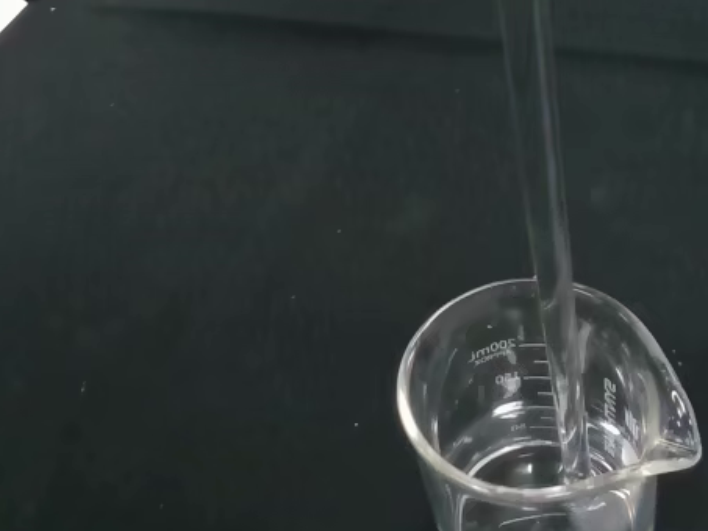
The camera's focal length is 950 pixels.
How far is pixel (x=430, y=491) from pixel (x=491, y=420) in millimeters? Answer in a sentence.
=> It's about 51 millimeters.
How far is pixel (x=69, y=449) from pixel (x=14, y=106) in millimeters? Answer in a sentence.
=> It's about 240 millimeters.
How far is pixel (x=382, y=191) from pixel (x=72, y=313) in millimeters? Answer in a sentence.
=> It's about 150 millimeters.
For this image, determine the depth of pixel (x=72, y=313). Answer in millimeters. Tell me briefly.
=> Estimated at 427 millimeters.
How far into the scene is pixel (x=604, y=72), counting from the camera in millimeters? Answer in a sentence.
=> It's roughly 466 millimeters from the lens.
